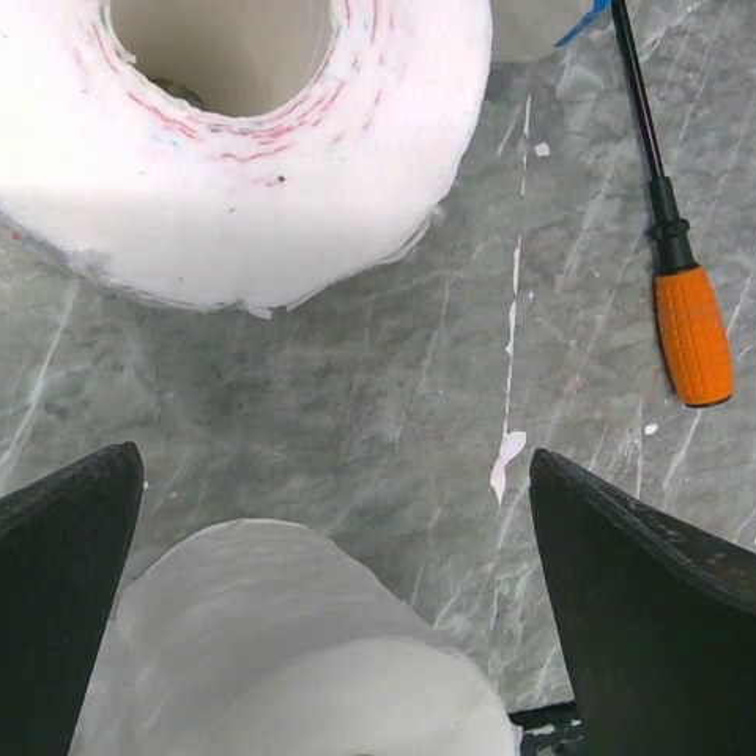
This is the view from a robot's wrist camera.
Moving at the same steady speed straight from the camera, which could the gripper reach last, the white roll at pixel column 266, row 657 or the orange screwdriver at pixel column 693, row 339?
the orange screwdriver

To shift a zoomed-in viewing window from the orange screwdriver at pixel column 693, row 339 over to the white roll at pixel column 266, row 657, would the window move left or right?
left

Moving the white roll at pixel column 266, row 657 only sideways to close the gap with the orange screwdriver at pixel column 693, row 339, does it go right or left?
right

